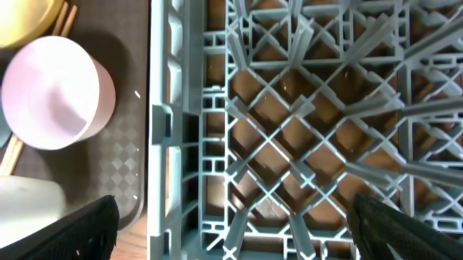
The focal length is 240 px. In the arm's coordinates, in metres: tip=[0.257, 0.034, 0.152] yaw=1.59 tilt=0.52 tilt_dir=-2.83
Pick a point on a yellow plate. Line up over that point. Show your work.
Yellow plate: at (27, 15)
Going straight down, the gripper lands at: (252, 173)
Error right in the image ≈ -0.292 m
Error up in the image ≈ 0.193 m
Image right, in the arm's axes = (cos(yaw), sin(yaw)) = (cos(1.59), sin(1.59)) = (-0.019, 1.000)
Image up, in the arm's axes = (-sin(yaw), cos(yaw)) = (-1.000, -0.019)
Move = error right × image right + error up × image up = -0.292 × (-0.019, 1.000) + 0.193 × (-1.000, -0.019) = (-0.187, -0.296) m
New position = tip + move = (0.257, 0.034) + (-0.187, -0.296) = (0.070, -0.262) m
Distance to move = √((-0.187)² + (-0.296)²) = 0.350 m
Lined up before the move (within 0.02 m)? 0.350 ≥ 0.02, so no
